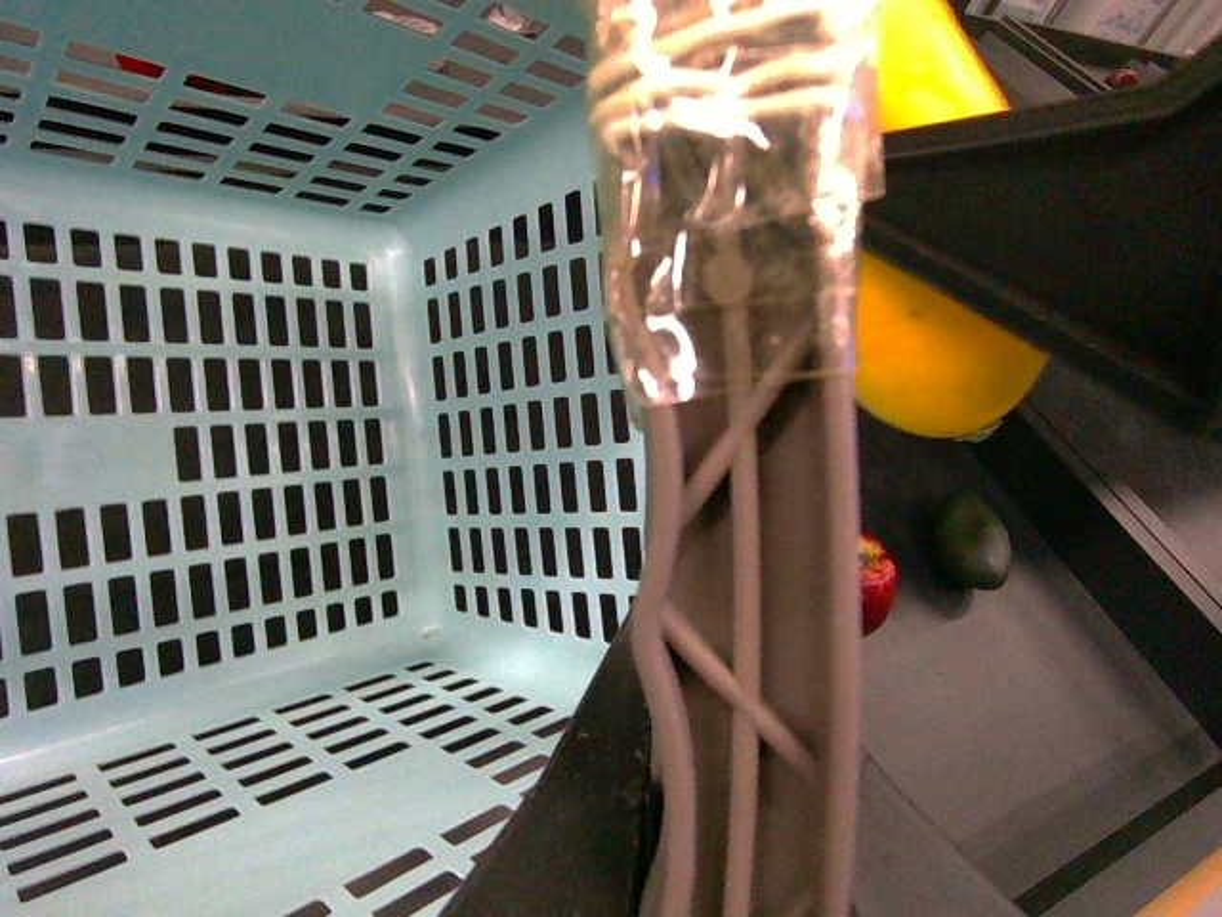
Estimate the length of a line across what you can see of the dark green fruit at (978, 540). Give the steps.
Actual size ≈ 6.7 cm
Endpoints: (934, 540), (1009, 540)
Apparent size = 1009 - 934 = 75 px
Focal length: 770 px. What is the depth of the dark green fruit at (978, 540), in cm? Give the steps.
Distance = focal length × actual size / apparent size = 770 × 6.7 / 75 = 68.8 cm
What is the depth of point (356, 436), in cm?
32.1
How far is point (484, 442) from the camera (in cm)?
30.6
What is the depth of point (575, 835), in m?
0.061
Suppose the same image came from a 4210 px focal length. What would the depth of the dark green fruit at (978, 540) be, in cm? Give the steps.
Distance = focal length × actual size / apparent size = 4210 × 6.7 / 75 = 376.1 cm
